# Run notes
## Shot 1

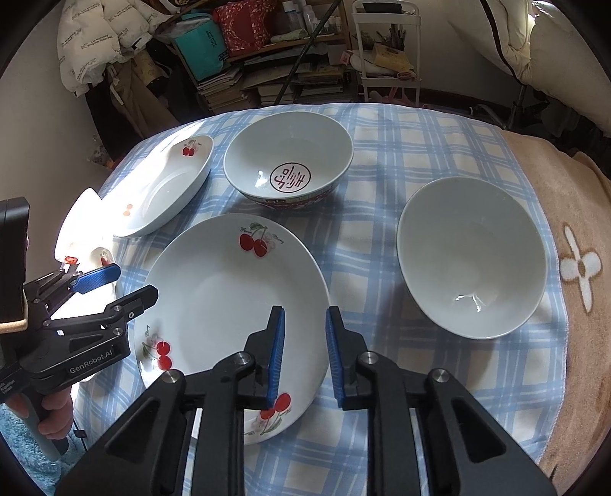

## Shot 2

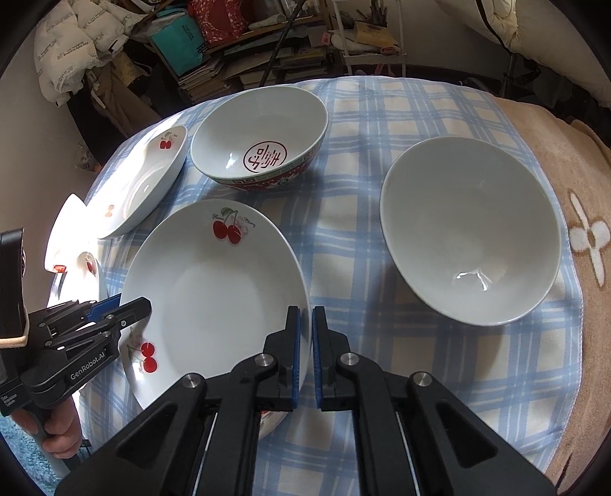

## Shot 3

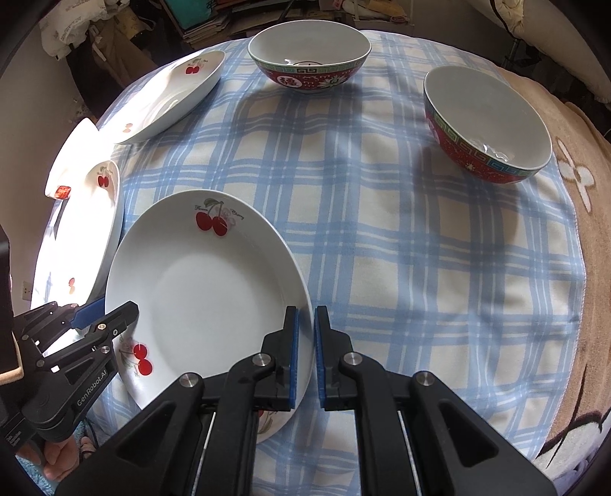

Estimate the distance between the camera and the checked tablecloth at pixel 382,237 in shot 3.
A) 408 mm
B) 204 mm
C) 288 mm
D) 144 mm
D
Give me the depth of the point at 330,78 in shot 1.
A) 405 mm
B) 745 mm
B
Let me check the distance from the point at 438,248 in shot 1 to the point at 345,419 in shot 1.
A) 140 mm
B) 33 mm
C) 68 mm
A
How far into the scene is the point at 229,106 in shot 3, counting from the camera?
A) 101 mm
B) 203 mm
B
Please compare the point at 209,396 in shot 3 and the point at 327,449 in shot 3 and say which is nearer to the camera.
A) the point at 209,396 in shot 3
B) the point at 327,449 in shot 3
A
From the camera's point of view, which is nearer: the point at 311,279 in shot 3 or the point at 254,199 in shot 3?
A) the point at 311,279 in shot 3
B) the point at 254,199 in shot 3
A
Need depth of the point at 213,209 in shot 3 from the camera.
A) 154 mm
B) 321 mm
A
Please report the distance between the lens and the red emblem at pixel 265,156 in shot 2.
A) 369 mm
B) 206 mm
B
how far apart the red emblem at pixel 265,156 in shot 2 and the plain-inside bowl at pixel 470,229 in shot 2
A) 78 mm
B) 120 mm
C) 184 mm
C
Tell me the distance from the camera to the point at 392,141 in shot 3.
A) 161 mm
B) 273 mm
A
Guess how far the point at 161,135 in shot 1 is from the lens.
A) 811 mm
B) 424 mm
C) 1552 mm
B
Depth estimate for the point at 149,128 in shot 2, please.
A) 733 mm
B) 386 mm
B
